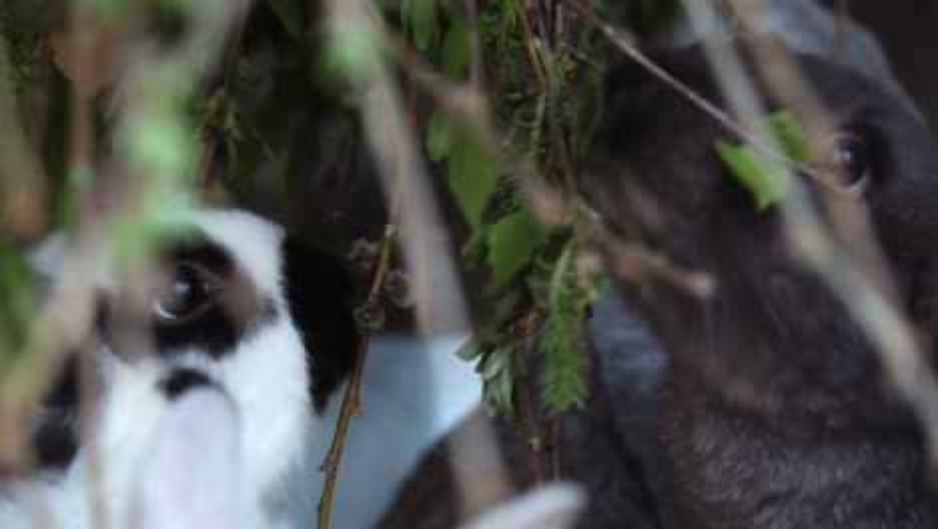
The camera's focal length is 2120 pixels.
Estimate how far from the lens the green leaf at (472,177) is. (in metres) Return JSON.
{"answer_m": 0.560}
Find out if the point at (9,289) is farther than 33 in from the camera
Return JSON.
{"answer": false}
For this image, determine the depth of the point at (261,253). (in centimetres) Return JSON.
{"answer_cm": 66.3}
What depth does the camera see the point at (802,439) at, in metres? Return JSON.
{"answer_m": 0.658}
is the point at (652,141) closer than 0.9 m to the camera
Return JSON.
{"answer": true}
